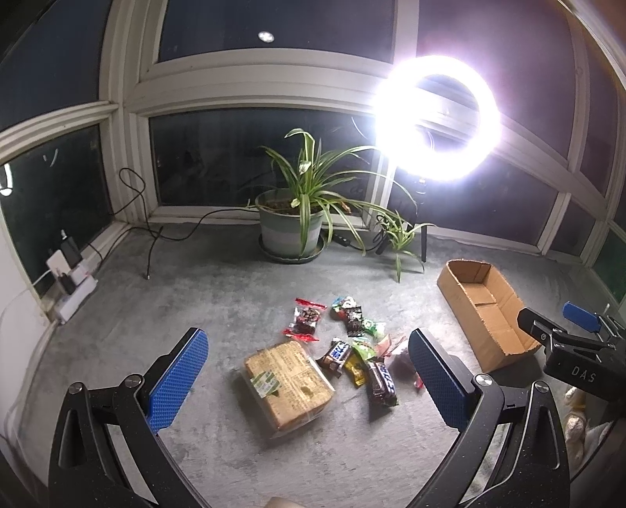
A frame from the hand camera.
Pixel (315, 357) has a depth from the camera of 33.6 centimetres.
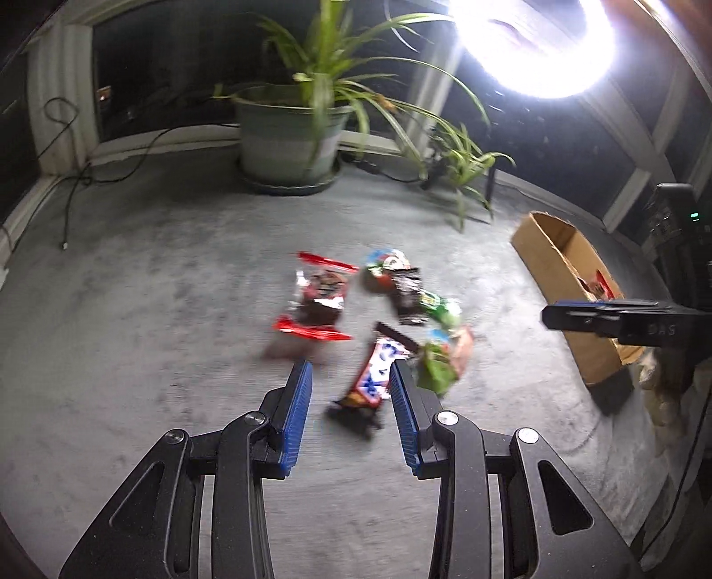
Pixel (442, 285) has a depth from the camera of 27.9 centimetres.
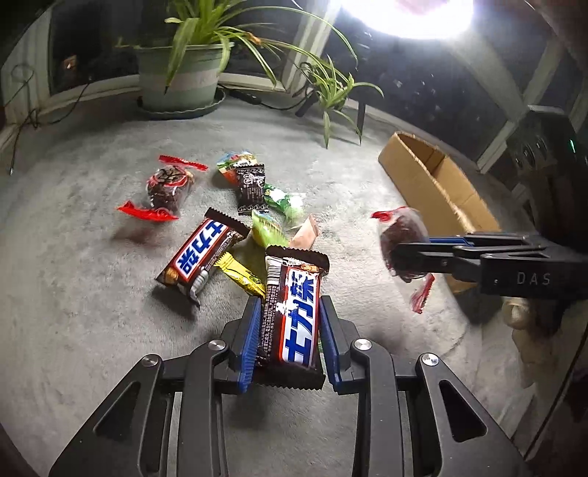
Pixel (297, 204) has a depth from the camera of 22.0 centimetres.
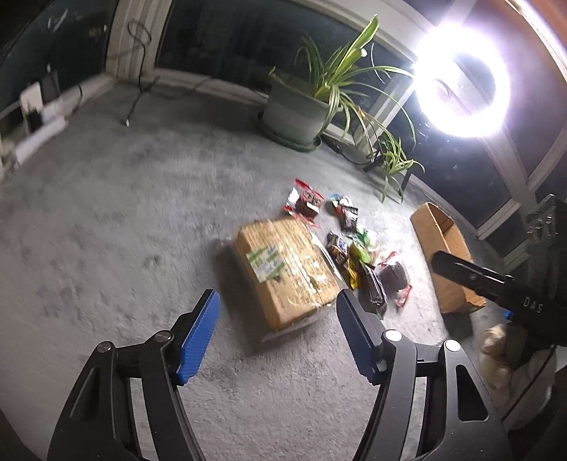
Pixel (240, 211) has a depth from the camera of 26.7 centimetres.
